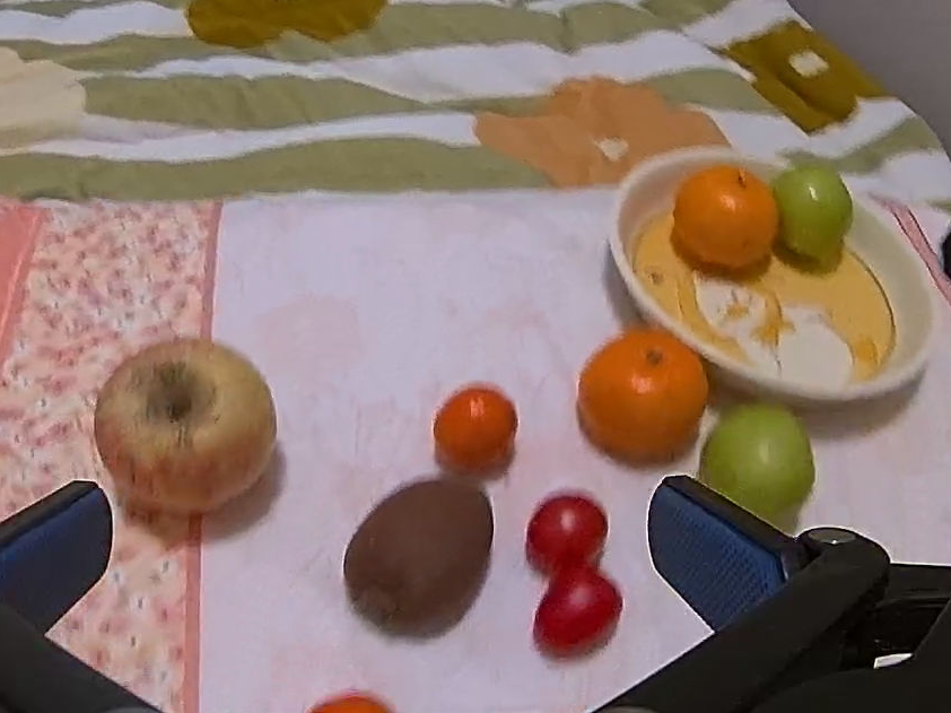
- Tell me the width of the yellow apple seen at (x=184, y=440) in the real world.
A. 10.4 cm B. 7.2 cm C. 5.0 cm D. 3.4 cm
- B
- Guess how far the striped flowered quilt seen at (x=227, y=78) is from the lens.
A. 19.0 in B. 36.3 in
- B
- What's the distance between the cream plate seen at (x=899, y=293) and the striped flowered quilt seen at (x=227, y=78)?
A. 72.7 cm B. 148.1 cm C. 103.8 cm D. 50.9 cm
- A
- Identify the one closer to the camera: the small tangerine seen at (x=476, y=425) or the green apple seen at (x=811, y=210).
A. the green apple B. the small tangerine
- B
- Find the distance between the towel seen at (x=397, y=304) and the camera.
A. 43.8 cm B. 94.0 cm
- A
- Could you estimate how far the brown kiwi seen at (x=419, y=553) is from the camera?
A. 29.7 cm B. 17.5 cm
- A
